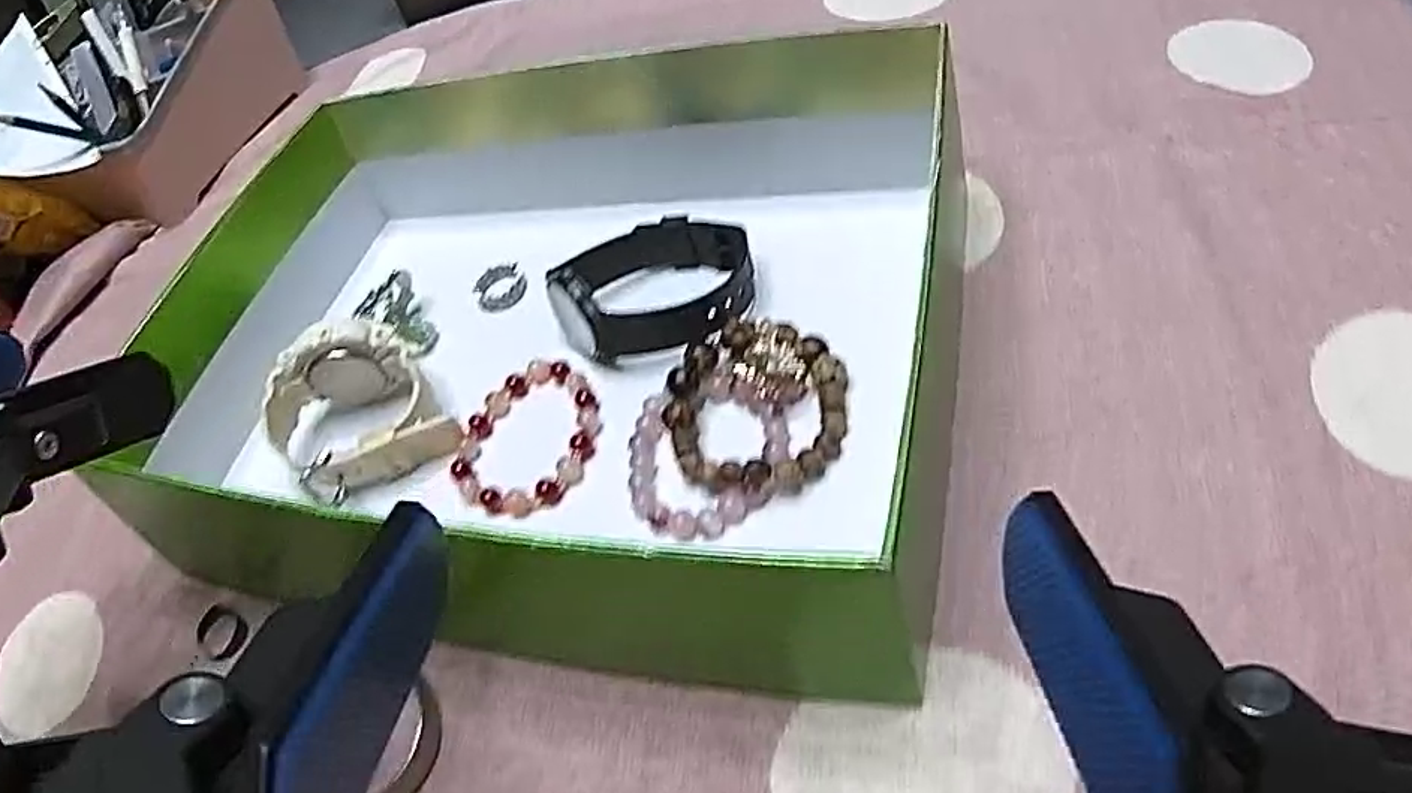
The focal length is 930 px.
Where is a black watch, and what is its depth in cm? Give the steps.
Location: (598, 334)
Opposite edges: (558, 320), (750, 256)
Size in pixels = √((750 − 558)² + (320 − 256)²) = 202 px
True size ≈ 7.2 cm
Depth = focal length × true size ÷ size in pixels = 930 × 7.2 ÷ 202 = 33.1 cm
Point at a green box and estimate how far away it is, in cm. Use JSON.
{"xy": [798, 624], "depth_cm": 18.4}
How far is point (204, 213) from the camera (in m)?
0.500
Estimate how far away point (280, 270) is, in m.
0.357
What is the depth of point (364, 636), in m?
0.087
